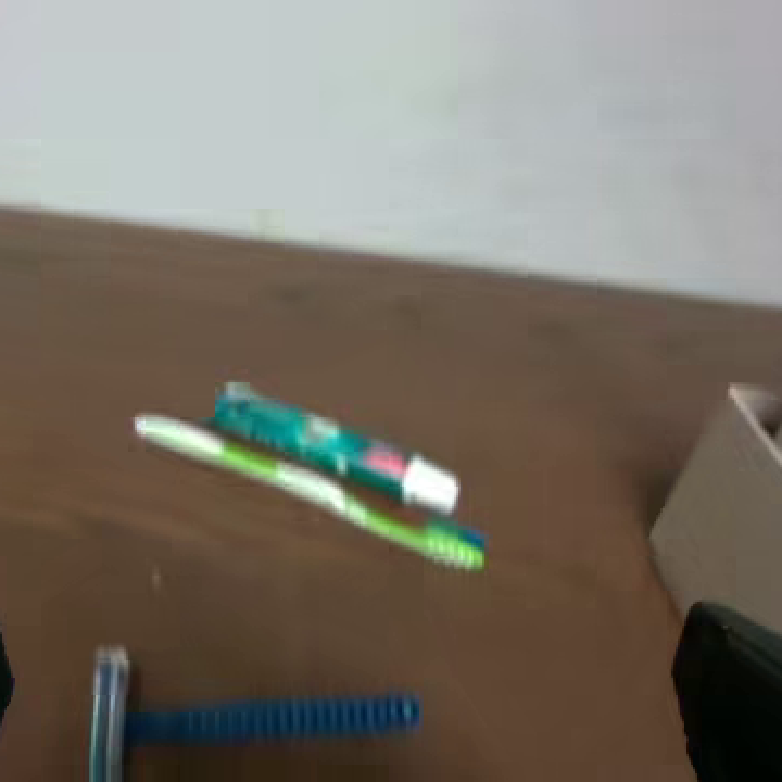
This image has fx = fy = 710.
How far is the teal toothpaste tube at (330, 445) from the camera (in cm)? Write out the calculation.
Actual size ≈ 13.8 cm
Opposite edges: (218, 402), (457, 494)
Size in the image = √((457 - 218)² + (494 - 402)²) = 256 px
Distance from the camera = focal length × actual size / size in the image = 710 × 13.8 / 256 = 38.3 cm
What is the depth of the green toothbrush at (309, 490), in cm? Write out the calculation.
Actual size ≈ 18.8 cm
Opposite edges: (135, 425), (482, 556)
Size in the image = √((482 - 135)² + (556 - 425)²) = 371 px
Distance from the camera = focal length × actual size / size in the image = 710 × 18.8 / 371 = 36.0 cm
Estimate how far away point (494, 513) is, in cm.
35.7
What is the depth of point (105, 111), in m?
0.558
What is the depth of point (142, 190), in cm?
59.2
